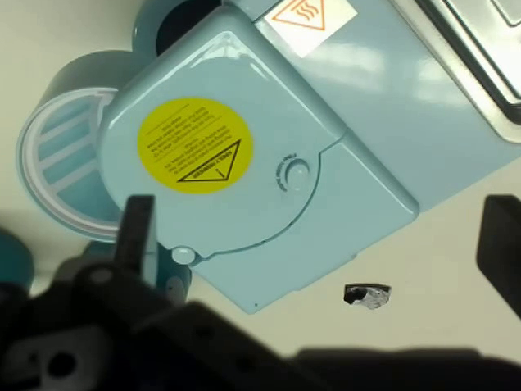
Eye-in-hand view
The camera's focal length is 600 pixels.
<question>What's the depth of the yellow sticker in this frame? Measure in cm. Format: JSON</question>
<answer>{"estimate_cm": 33.5}</answer>
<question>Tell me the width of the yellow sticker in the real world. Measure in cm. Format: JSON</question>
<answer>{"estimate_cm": 6.5}</answer>
